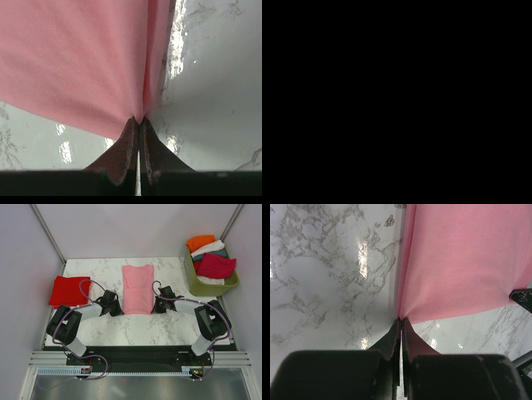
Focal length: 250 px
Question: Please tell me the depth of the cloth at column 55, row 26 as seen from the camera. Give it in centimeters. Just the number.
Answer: 14.7

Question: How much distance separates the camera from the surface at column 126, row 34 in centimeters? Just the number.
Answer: 12.1

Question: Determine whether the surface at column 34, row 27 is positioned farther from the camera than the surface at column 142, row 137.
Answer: yep

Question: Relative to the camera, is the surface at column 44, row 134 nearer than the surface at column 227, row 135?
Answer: nope

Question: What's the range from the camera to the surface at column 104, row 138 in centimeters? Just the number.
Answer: 17.9

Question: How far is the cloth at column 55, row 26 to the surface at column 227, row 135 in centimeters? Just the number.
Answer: 11.5

